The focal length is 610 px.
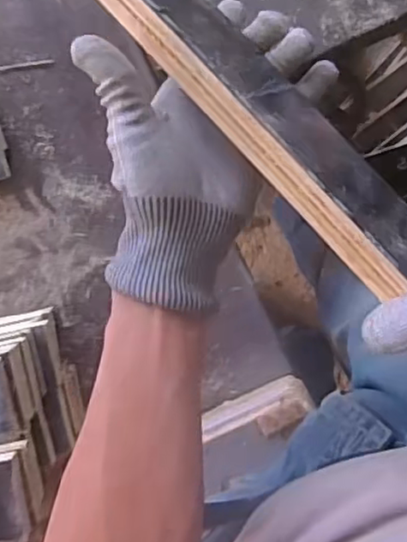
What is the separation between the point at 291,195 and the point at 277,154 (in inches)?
1.04

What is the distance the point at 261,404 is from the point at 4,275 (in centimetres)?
29.7

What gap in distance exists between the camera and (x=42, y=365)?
2.006ft

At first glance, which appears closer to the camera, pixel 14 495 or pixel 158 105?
pixel 158 105

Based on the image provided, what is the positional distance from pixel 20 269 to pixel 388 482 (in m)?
0.42

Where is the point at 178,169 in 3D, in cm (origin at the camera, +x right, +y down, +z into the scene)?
(-1.4, -6.1, 36.1)

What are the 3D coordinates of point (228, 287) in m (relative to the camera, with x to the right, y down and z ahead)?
(0.028, 0.014, 0.665)

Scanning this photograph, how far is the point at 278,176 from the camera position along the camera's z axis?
355 mm

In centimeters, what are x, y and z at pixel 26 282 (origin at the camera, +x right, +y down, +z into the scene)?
(-18.0, 0.7, 67.3)

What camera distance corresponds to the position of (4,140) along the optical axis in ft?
2.05

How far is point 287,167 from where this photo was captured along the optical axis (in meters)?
0.35

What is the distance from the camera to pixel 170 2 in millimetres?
358

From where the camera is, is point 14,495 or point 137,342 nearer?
point 137,342

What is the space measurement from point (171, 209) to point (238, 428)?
0.34 meters

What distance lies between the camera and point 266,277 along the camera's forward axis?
1472 millimetres

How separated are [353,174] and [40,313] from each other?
15.73 inches

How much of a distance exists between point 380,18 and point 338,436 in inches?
15.72

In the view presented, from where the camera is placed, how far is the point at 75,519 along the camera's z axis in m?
0.37

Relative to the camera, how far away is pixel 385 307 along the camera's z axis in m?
0.34

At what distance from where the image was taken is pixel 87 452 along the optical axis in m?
0.38
